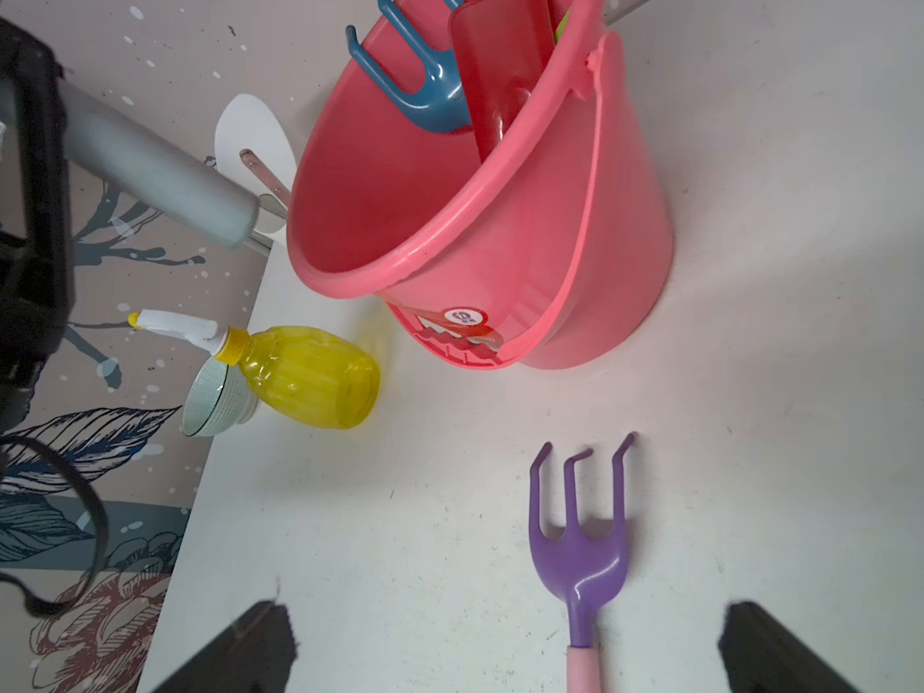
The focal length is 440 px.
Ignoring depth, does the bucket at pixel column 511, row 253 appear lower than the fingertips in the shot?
no

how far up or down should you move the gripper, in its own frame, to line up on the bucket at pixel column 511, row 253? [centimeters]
4.2 cm up

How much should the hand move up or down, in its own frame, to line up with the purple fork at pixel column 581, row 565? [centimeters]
12.0 cm down

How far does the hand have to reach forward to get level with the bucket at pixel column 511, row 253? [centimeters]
14.1 cm

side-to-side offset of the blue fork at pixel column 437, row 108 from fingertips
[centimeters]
5.0 cm to the left

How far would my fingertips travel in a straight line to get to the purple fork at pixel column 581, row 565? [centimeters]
17.5 cm

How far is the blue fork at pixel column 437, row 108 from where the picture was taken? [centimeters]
29.5 cm

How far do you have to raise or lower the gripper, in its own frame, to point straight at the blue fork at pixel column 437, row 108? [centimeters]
10.2 cm up

